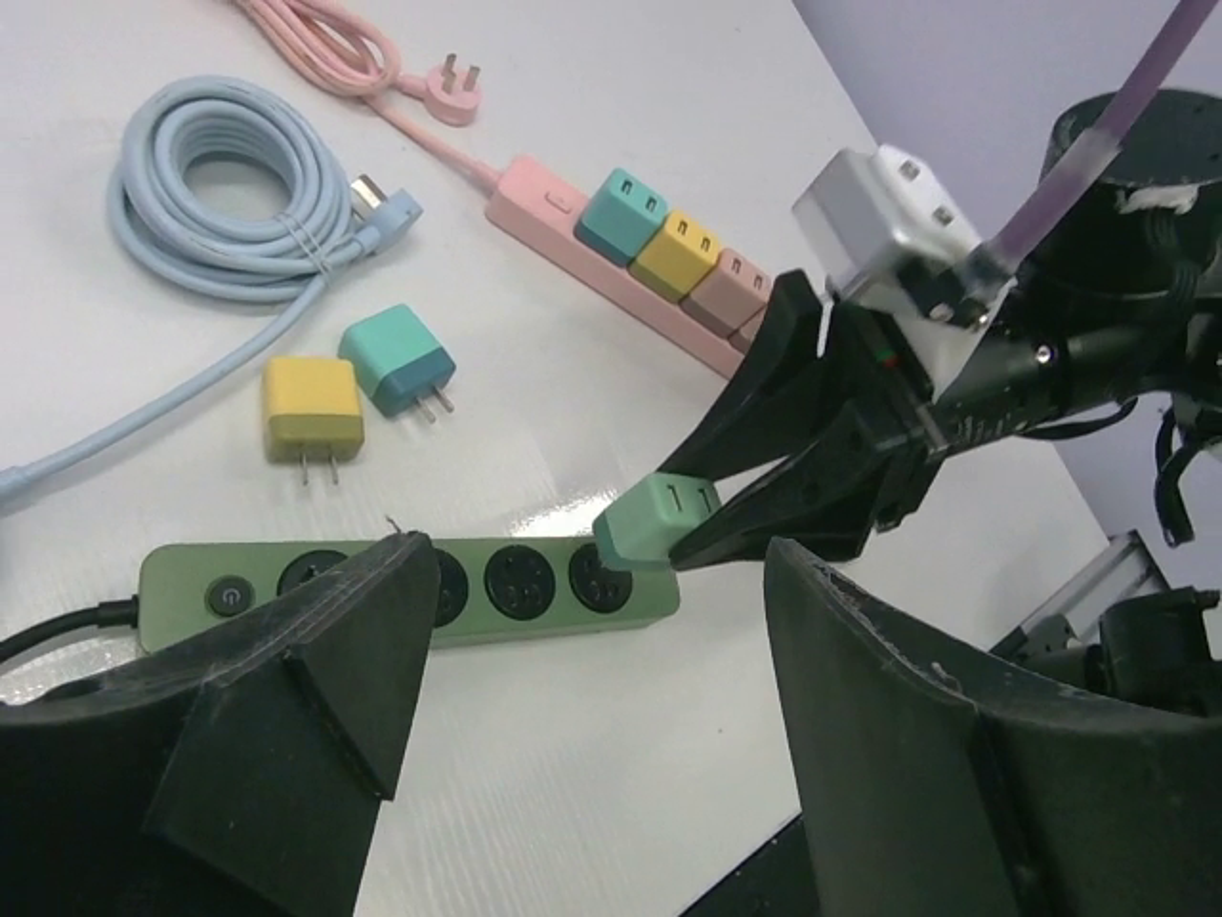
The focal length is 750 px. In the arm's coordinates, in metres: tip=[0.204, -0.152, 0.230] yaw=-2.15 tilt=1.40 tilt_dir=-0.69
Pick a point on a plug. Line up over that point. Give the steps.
Plug: at (312, 400)
Where the gripper would land: (345, 707)
Error right in the picture ~ -0.043 m
Error up in the picture ~ 0.128 m
Picture right, in the arm's axes = (cos(yaw), sin(yaw)) = (cos(-2.15), sin(-2.15)) = (-0.547, -0.837)
Picture up, in the arm's axes = (-sin(yaw), cos(yaw)) = (0.837, -0.547)
Move = error right * picture right + error up * picture up = -0.043 * (-0.547, -0.837) + 0.128 * (0.837, -0.547) = (0.131, -0.034) m
Goal = tip + move = (0.204, -0.152) + (0.131, -0.034) = (0.335, -0.186) m
Distance to move = sqrt(0.131**2 + (-0.034)**2) = 0.135 m
Lined up before the move (within 0.02 m)? 0.135 >= 0.02, so no
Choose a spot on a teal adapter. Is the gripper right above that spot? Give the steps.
Teal adapter: at (625, 211)
Where the gripper would land: (345, 707)
Error right in the picture ~ 0.100 m
Error up in the picture ~ 0.288 m
Picture right, in the arm's axes = (cos(yaw), sin(yaw)) = (cos(-2.15), sin(-2.15)) = (-0.547, -0.837)
Picture up, in the arm's axes = (-sin(yaw), cos(yaw)) = (0.837, -0.547)
Move = error right * picture right + error up * picture up = 0.100 * (-0.547, -0.837) + 0.288 * (0.837, -0.547) = (0.186, -0.241) m
Goal = tip + move = (0.204, -0.152) + (0.186, -0.241) = (0.390, -0.393) m
Distance to move = sqrt(0.186**2 + (-0.241)**2) = 0.304 m
Lined up (within 0.02 m)? 0.304 >= 0.02, so no
